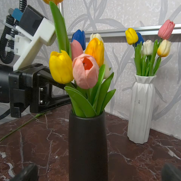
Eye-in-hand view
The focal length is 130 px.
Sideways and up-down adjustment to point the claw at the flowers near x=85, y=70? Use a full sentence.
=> In the wrist camera view, aligning the jaws with the flowers near x=85, y=70 takes a move of 0.5 in to the left and 1.8 in up.
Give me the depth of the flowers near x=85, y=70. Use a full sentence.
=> The flowers near x=85, y=70 sits 5.7 in from the camera.
